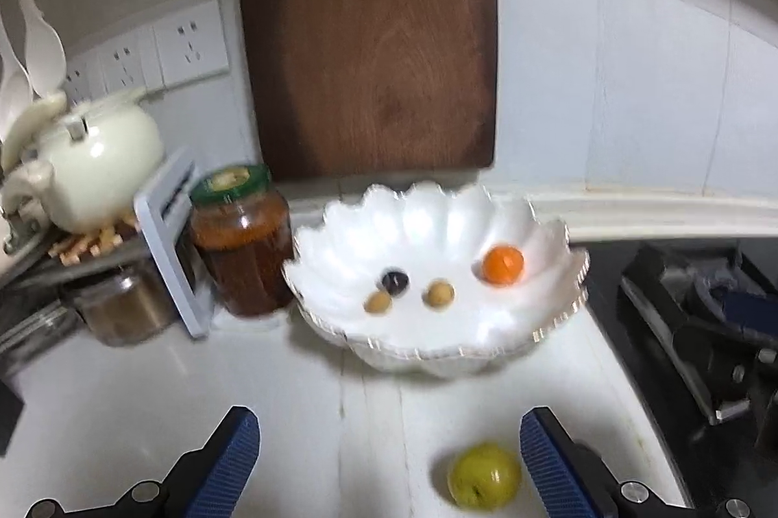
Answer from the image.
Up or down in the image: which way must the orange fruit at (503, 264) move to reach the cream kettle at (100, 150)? up
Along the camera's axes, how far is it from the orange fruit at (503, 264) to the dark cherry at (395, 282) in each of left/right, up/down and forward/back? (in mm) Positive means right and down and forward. [-110, +18, +4]
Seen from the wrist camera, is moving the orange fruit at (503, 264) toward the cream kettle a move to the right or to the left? left
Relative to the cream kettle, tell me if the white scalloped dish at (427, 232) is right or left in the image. right
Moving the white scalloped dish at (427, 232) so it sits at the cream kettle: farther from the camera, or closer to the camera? closer
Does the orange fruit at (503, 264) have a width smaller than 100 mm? yes
